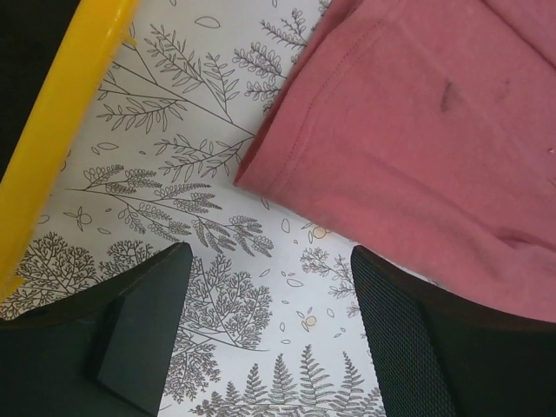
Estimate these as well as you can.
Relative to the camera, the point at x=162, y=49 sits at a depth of 6 in.
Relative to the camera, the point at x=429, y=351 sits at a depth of 3 in.
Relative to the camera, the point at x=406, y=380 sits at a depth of 3 in.
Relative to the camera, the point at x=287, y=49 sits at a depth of 7 in.
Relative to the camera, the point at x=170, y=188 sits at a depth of 7 in.
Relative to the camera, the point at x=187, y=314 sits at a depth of 8 in.
